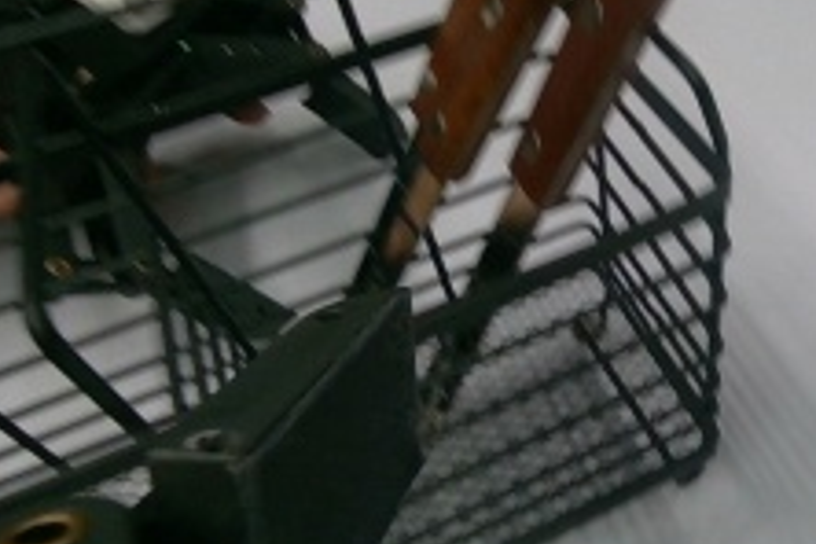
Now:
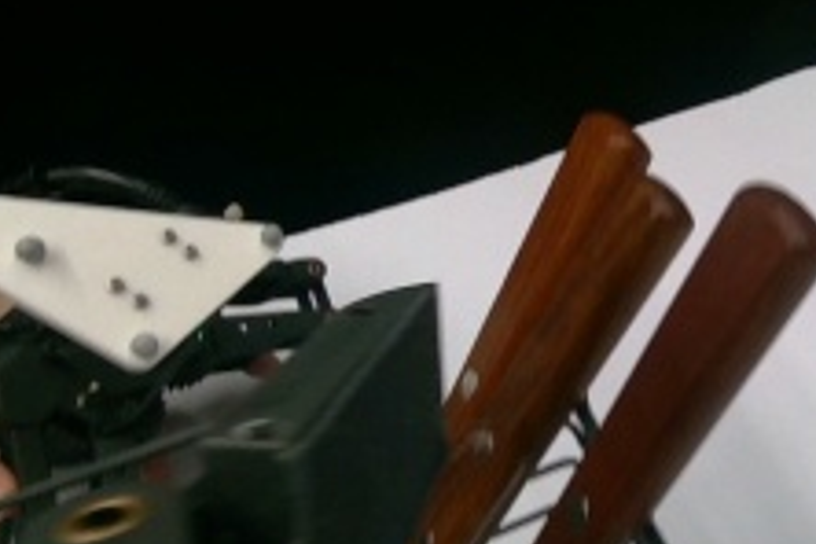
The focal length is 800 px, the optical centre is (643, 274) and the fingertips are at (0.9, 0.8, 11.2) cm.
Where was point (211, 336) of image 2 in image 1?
[196, 51]
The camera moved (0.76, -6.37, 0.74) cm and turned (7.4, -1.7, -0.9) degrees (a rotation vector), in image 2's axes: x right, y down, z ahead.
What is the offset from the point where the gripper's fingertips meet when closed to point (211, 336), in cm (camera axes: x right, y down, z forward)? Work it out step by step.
Match in image 1: (196, 51)
Lens distortion: small
Without the rotation = (196, 51) rotated by (-7.4, 1.7, 0.9) degrees = (241, 155)
Disparity in y = 155 − 336 = -181 px
Pixels from centre = 155 − 274 = -119 px
Depth = (focal length × move down − pixels from centre × move ahead) / disparity = (800 × (-6.37) − (-119) × 0.74) / (-181) = (-5096 − (-88.06)) / (-181) = -5007.94 / (-181) = 27.7 cm
Right of the camera ≈ -15.1 cm
Down from the camera ≈ 2.2 cm
Offset = (right, down, depth) − fingertips = (-15.1, 2.2, 27.7) − (0.9, 0.8, 11.2) = (-16.0, 1.4, 16.5) cm
Between the fingers? no
